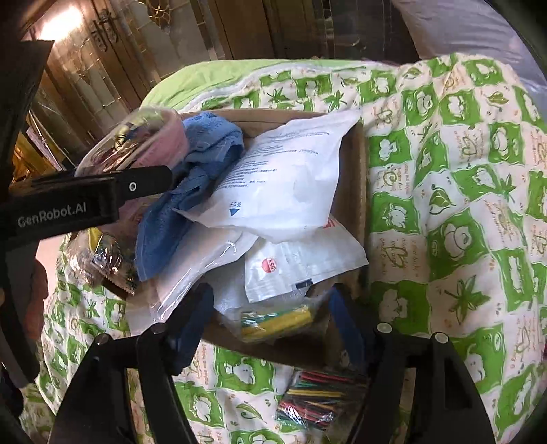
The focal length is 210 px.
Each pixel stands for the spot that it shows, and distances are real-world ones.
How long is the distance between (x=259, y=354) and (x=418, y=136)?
0.198m

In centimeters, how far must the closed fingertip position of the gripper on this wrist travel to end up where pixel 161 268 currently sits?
8.4

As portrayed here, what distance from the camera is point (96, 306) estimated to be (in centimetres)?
15.0

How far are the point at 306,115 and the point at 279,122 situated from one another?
0.083 feet

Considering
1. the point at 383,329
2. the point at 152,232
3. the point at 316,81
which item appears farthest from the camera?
the point at 316,81

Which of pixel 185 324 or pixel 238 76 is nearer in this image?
pixel 185 324

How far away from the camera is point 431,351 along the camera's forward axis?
5.1 centimetres

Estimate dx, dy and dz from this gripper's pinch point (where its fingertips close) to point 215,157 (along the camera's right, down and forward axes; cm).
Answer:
(-4.3, -9.3, 2.2)

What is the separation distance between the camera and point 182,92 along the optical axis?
26.5cm

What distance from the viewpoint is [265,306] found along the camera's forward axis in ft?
0.379

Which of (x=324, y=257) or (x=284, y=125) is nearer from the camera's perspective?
(x=324, y=257)

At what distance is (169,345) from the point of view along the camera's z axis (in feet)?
0.212

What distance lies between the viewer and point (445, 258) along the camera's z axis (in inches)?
3.33

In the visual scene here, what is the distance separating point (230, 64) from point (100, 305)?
0.361m

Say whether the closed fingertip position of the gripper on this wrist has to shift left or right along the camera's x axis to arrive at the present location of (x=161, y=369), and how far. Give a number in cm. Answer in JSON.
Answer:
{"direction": "left", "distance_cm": 3.6}

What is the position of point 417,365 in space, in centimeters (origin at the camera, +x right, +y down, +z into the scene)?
(5.6, 5.2, 5.4)

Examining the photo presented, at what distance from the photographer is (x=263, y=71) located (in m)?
0.208

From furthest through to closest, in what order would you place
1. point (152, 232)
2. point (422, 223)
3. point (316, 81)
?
point (316, 81) > point (152, 232) > point (422, 223)

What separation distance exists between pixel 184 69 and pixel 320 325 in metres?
0.414

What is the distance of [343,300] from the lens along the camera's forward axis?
0.093 meters

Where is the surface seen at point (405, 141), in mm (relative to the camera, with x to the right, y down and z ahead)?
(113, -75, 139)

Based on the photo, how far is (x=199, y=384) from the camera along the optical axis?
0.110 metres

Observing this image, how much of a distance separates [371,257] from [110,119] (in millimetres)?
1814

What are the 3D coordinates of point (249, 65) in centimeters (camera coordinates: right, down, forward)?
(-3.1, -23.9, 23.4)

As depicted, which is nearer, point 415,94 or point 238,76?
point 415,94

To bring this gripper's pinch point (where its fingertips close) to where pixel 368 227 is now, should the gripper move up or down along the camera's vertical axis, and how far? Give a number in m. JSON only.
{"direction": "up", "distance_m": 0.039}

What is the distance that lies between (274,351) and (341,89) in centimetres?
21.8
